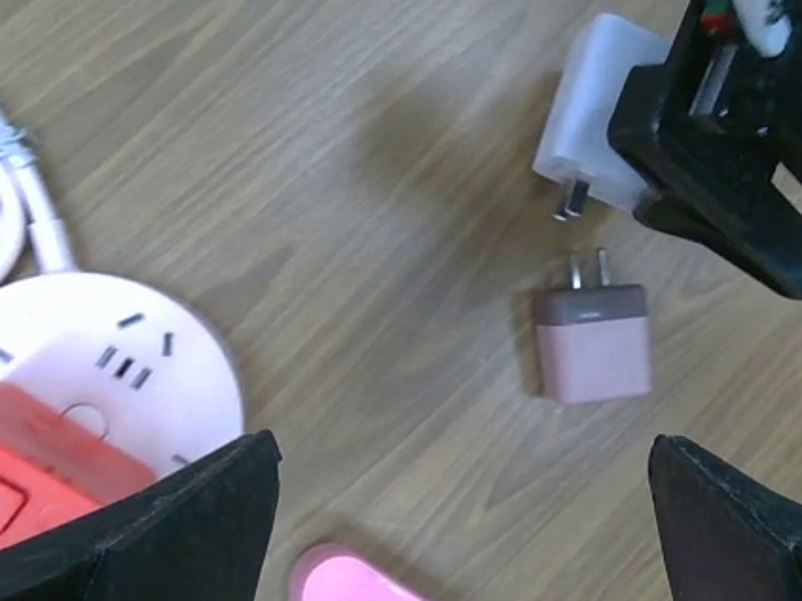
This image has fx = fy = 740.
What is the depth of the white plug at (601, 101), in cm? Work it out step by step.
Real span ≈ 6.3 cm
Edge pixels: (587, 196), (615, 16)
Apparent span = √((615 - 587)² + (196 - 16)²) = 182 px
Depth = focal length × real span / apparent span = 740 × 6.3 / 182 = 25.6 cm
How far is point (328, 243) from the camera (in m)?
0.286
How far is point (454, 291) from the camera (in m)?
0.300
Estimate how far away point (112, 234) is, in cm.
26.5
